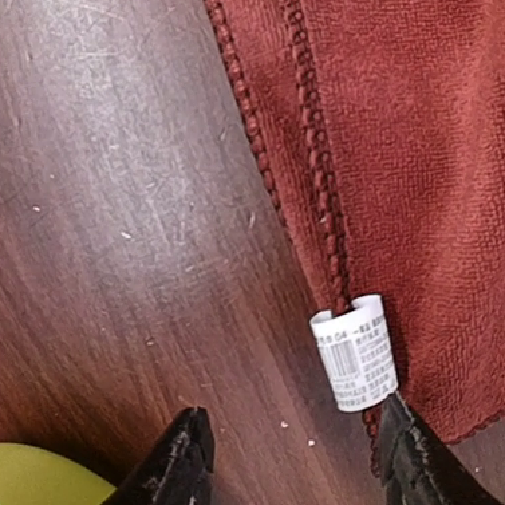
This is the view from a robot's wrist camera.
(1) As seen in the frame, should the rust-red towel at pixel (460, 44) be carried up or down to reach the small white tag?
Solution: Down.
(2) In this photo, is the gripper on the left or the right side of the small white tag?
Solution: Left.
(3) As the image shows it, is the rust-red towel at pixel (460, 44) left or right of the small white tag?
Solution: Right.
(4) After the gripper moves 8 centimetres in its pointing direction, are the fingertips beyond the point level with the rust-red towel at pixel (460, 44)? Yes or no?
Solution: Yes.
